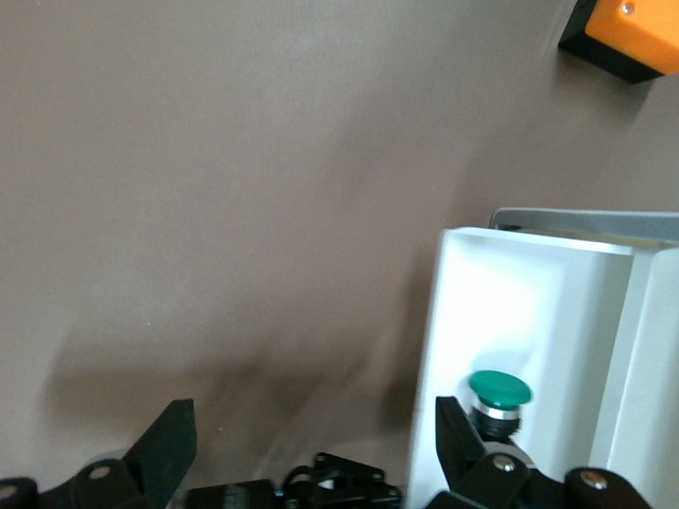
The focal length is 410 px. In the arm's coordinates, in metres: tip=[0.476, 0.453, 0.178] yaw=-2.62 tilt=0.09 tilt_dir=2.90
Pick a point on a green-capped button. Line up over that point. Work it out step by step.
Green-capped button: at (499, 392)
Where the gripper would land: (313, 290)
Gap right in the picture ~ 0.104 m
Gap up in the picture ~ -0.031 m
Picture right, in the arm's axes = (cos(yaw), sin(yaw)) = (cos(-2.62), sin(-2.62)) = (-0.867, -0.498)
Picture up, in the arm's axes = (-sin(yaw), cos(yaw)) = (0.498, -0.867)
Move = gap right * picture right + gap up * picture up = 0.104 * (-0.867, -0.498) + (-0.031) * (0.498, -0.867) = (-0.106, -0.025) m
Target = tip + move = (0.476, 0.453) + (-0.106, -0.025) = (0.370, 0.428) m
Distance to move = sqrt((-0.106)**2 + (-0.025)**2) = 0.109 m
Lined up before moving (within 0.02 m)? 0.109 >= 0.02, so no
